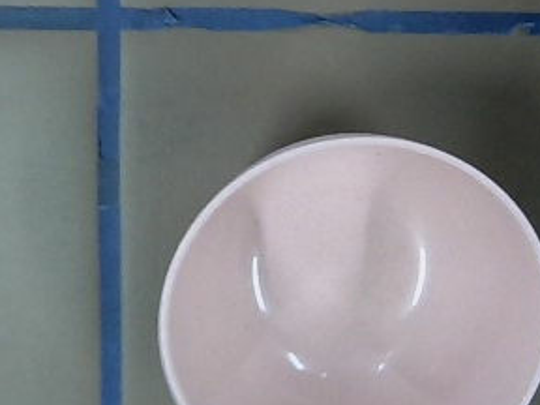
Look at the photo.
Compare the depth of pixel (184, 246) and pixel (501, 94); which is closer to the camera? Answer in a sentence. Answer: In the depth comparison of pixel (184, 246) and pixel (501, 94), the closer one is pixel (184, 246).
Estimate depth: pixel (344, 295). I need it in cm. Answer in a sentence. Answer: Pixel (344, 295) has a depth from the camera of 40 centimeters.
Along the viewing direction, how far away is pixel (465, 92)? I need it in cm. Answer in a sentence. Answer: Pixel (465, 92) has a depth from the camera of 38 centimeters.
